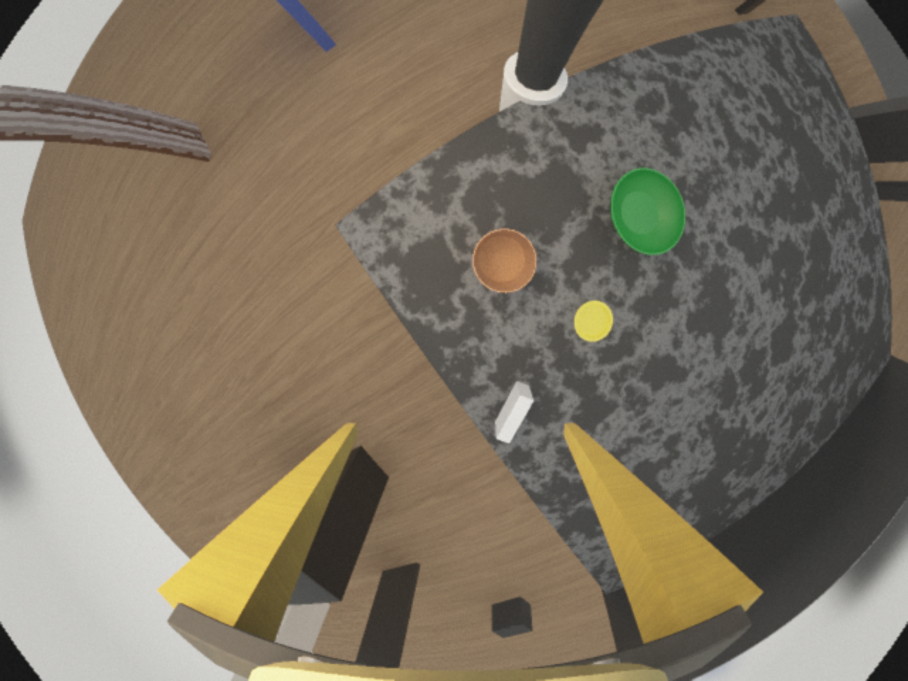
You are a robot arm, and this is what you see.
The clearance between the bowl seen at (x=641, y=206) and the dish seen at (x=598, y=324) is 8.9 cm.
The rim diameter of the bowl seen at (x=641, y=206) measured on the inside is 11.6 cm.
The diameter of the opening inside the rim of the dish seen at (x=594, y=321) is 5.1 cm.
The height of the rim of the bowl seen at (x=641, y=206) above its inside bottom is 3.2 cm.
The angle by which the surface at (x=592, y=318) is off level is 0 degrees.
